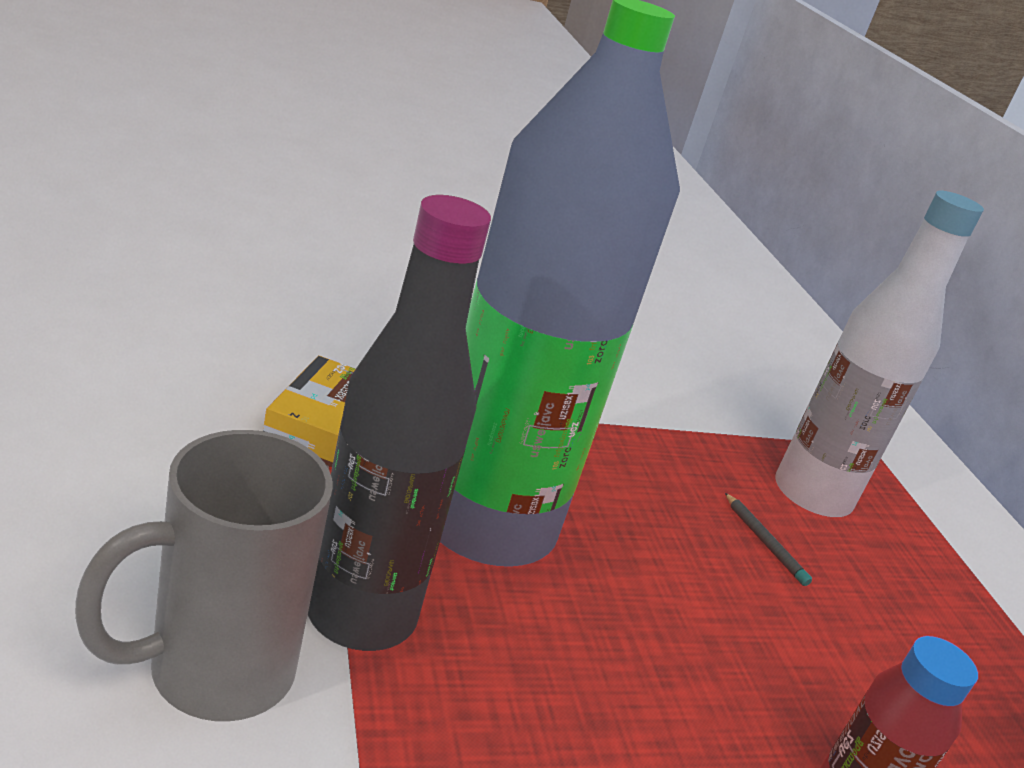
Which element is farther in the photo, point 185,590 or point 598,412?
point 598,412

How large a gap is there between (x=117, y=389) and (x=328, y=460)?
0.476ft

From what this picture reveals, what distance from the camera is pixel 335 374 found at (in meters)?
0.683

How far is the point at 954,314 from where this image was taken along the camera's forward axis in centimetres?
121.6

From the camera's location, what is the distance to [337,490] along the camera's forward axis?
1.598ft

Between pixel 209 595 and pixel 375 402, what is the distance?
0.348 ft

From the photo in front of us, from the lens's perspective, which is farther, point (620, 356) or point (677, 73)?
point (677, 73)

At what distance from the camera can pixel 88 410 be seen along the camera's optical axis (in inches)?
24.92

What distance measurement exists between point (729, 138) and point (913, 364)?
1.172 m

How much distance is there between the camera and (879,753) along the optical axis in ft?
1.590

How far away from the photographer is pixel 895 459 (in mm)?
830

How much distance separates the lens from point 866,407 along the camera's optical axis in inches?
27.04

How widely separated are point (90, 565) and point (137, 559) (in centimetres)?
12.9

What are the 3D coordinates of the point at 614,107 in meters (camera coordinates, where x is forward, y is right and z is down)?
(0.482, 0.048, -0.129)

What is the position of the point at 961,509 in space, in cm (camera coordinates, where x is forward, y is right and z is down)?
(78.9, 34.3, 9.6)

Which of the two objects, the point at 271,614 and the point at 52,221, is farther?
the point at 52,221

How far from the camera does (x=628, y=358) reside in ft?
2.833
